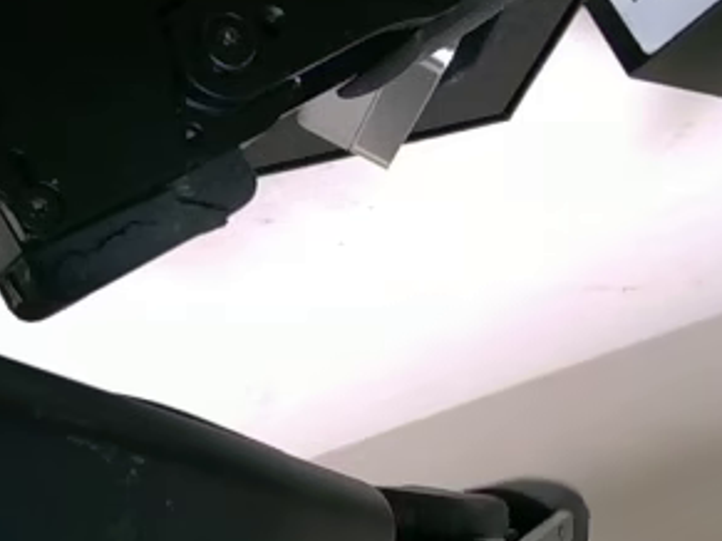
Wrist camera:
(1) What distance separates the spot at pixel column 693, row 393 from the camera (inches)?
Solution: Roughly 51.2 inches.
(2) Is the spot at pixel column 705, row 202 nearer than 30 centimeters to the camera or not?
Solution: No.
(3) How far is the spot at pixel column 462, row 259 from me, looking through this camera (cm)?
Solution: Roughly 48.5 centimeters.
